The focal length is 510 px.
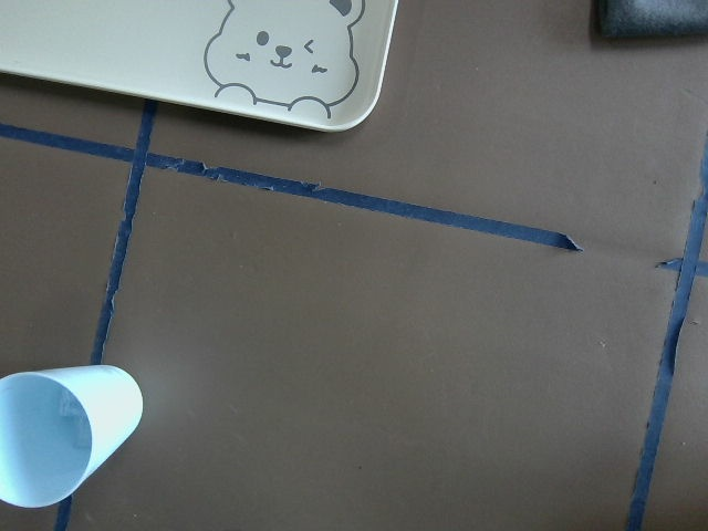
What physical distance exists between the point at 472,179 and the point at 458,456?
19.3 cm

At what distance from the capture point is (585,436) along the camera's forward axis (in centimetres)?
35.1

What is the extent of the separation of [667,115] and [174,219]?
354 mm

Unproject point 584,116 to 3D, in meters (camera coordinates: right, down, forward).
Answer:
(0.159, -0.102, 0.355)

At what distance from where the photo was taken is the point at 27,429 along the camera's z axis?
33.0 centimetres

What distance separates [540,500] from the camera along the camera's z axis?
0.35 meters

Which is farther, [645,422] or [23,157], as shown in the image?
[23,157]

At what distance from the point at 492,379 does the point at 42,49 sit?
1.333 feet

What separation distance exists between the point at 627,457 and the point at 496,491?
0.304 ft

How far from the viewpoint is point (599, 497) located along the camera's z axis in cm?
35.0

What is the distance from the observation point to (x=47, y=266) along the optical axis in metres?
0.38

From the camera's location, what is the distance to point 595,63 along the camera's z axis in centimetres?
35.5

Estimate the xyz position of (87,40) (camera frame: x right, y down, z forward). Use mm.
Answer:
(-197, -165, 375)

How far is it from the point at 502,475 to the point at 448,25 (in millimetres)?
317

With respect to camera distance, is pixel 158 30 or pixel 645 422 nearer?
pixel 645 422

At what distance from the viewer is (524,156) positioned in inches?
14.06

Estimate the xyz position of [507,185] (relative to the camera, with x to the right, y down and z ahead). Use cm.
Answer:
(10.6, -5.5, 35.7)

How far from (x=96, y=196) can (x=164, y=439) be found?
0.603ft

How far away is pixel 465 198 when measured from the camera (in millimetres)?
359

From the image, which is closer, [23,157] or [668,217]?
[668,217]

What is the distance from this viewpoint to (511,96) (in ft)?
1.18
